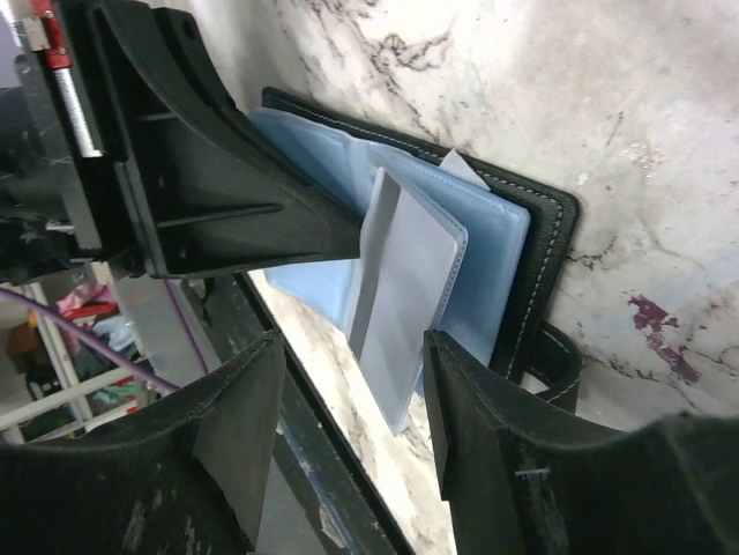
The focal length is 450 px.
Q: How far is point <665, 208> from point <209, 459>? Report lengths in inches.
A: 4.5 in
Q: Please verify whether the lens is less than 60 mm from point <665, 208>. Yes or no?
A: no
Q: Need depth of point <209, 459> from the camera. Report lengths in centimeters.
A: 8.4 cm
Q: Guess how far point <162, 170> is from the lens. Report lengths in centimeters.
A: 17.1 cm
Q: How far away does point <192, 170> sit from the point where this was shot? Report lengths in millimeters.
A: 173 mm
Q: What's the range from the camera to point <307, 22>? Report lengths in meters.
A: 0.181 m
